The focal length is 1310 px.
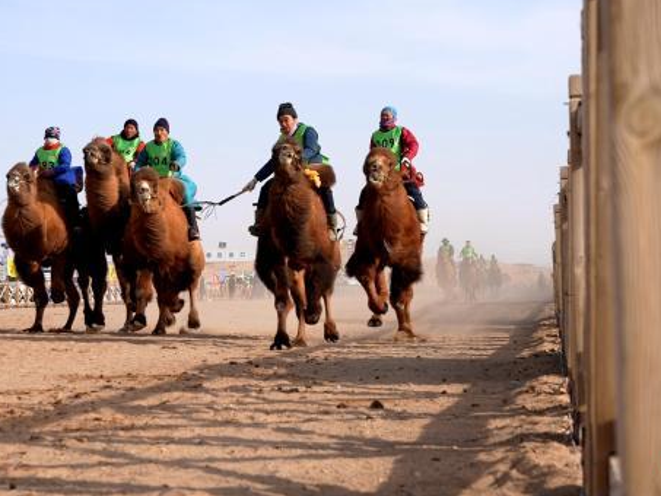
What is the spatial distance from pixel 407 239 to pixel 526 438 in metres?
10.1

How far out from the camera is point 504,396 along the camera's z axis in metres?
9.63

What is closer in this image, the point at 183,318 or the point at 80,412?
the point at 80,412

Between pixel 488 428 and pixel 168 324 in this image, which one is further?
pixel 168 324

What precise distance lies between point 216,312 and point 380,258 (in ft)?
59.5

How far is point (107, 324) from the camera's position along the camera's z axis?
26607mm

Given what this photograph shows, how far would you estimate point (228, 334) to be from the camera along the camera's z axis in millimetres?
20063

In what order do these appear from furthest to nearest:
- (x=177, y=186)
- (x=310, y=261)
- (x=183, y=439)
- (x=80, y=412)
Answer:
(x=177, y=186) > (x=310, y=261) > (x=80, y=412) > (x=183, y=439)

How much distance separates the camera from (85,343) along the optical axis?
1634 centimetres

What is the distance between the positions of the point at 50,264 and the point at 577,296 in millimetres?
13898

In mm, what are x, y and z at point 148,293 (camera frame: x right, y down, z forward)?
(-2651, 668, 19120)

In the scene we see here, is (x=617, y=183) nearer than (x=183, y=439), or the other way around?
(x=617, y=183)

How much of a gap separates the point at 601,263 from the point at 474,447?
11.5 ft

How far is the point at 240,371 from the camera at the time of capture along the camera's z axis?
38.5 ft

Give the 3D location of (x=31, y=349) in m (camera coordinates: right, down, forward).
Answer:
(-3.48, 1.18, 15.30)

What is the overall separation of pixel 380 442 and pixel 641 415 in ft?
18.0

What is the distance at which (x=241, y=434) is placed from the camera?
24.4 feet

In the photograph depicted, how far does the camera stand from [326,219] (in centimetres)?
1606

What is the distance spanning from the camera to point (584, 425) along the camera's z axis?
16.0 ft

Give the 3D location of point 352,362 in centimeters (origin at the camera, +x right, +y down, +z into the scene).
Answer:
(22, 114, 1305)

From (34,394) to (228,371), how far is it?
219cm

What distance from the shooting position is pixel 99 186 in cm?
1870

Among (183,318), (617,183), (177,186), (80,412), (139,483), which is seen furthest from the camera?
(183,318)
